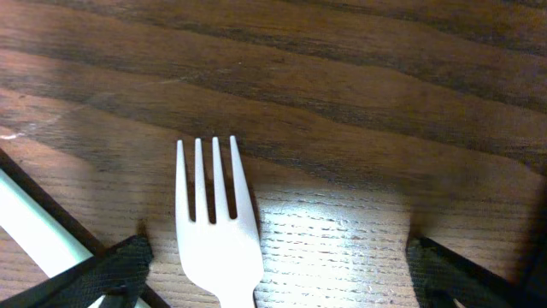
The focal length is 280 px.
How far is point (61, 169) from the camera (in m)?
0.086
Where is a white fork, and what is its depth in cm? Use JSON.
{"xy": [219, 246], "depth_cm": 8.7}
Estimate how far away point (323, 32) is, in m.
0.072
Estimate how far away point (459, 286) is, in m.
0.070
